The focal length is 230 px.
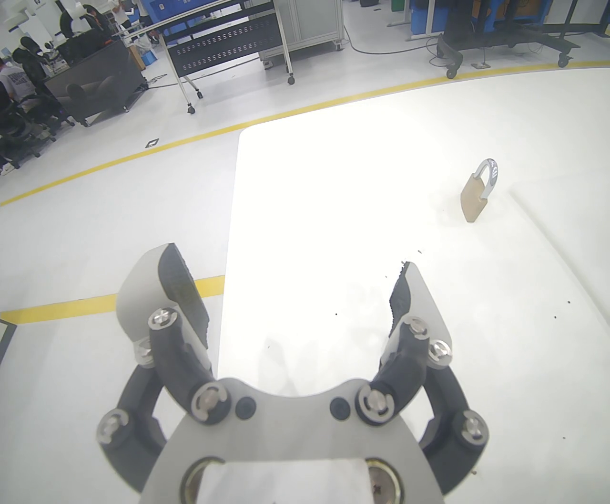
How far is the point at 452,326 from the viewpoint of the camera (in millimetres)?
203

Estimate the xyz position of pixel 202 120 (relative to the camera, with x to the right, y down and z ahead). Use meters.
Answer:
(-0.894, -1.253, 2.137)

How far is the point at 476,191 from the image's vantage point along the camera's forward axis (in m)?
0.235

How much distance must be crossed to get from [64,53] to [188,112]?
205.7 cm

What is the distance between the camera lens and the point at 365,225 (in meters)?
0.281

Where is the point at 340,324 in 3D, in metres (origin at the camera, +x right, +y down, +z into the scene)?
(0.044, 0.072, 0.226)

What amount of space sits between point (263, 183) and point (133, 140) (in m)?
2.751

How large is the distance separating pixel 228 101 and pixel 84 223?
1707 millimetres

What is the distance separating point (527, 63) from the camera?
163.8cm

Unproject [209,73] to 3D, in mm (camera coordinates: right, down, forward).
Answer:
(-1152, -2373, 2915)

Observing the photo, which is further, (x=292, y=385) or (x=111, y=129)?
(x=111, y=129)

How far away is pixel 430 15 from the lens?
82.79 inches

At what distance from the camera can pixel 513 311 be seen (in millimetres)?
198

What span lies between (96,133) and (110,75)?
811 millimetres

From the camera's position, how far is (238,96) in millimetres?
2275

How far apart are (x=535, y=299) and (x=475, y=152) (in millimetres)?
215

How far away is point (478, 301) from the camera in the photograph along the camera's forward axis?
0.209 meters

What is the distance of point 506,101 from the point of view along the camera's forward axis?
35.2 cm

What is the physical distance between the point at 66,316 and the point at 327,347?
1.663 metres

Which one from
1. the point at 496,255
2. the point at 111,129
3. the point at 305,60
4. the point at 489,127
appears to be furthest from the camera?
the point at 111,129

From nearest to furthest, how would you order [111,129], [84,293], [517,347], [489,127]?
[517,347], [489,127], [84,293], [111,129]

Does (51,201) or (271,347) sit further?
(51,201)

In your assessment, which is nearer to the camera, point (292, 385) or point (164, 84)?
point (292, 385)
